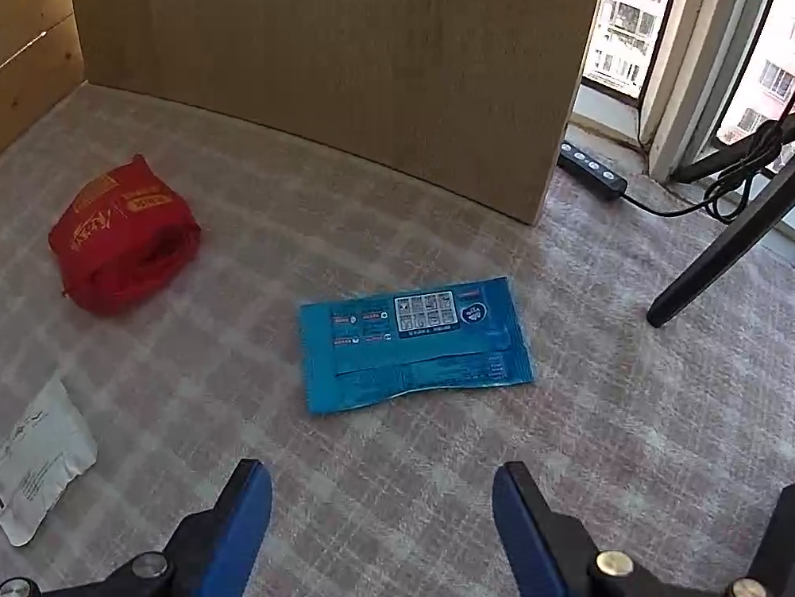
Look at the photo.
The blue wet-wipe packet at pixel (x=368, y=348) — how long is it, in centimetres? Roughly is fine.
Around 12 centimetres

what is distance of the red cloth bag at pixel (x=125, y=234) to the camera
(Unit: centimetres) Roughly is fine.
Around 28 centimetres

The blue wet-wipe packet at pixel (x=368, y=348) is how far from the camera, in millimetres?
Around 269 millimetres

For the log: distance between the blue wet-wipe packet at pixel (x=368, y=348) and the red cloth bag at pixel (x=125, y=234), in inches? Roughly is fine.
Around 7 inches

